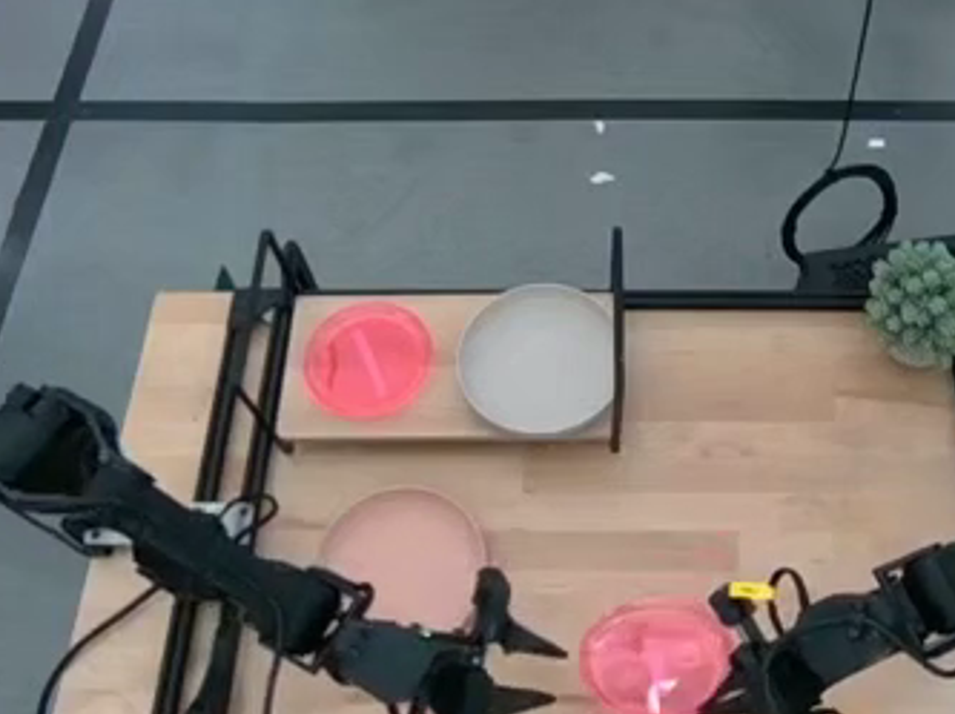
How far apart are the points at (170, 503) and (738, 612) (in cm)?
47.2
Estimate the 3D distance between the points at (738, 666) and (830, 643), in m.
0.13
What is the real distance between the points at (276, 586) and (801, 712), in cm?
44.1
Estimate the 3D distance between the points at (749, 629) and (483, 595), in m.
0.24
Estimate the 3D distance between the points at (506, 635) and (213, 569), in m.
0.25
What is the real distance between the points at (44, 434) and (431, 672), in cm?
35.7
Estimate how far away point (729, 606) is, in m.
0.80
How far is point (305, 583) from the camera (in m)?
0.77
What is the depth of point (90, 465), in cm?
73.9
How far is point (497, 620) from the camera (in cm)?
80.2
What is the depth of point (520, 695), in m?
0.87
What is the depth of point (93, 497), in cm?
66.5
